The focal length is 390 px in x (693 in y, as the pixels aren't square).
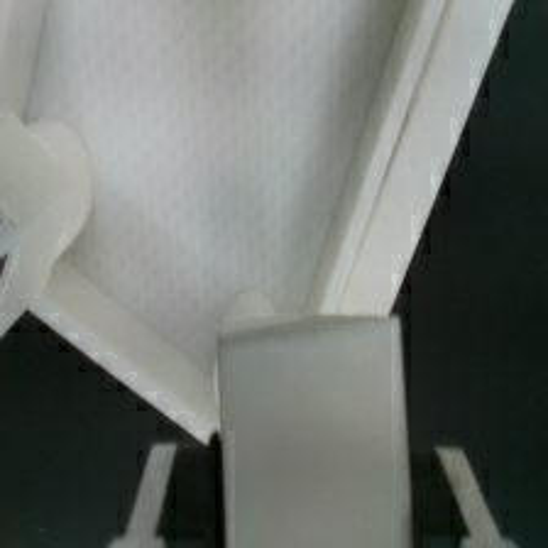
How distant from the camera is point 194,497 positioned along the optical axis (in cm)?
7.5

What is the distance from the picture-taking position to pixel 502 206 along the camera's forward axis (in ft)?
0.647

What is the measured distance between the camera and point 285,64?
7.07 inches

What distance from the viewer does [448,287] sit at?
0.668 ft

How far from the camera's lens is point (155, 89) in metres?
0.180

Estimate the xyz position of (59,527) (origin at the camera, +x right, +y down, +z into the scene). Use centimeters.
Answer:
(-12.4, 8.2, 22.0)

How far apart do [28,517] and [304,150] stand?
0.632 feet

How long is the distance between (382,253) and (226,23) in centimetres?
9.1

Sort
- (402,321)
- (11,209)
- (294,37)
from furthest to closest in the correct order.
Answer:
(402,321) → (294,37) → (11,209)

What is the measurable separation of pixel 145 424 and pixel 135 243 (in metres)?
0.058

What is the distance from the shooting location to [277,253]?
0.196 m

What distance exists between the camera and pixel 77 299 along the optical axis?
178mm

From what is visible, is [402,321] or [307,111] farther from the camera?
[402,321]

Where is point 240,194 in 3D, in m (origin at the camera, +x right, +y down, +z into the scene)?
(-0.018, -0.021, 0.190)

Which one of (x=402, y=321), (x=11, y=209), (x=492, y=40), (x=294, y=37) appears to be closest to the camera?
(x=11, y=209)

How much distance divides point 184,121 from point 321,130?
6.5 centimetres

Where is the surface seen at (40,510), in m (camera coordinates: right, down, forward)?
(-0.134, 0.076, 0.218)

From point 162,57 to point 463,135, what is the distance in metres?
0.145

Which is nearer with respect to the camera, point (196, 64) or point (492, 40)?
point (492, 40)

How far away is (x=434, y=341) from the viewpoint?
20.9 cm

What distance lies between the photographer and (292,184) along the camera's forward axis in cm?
19.0

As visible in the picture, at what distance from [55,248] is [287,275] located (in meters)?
0.104
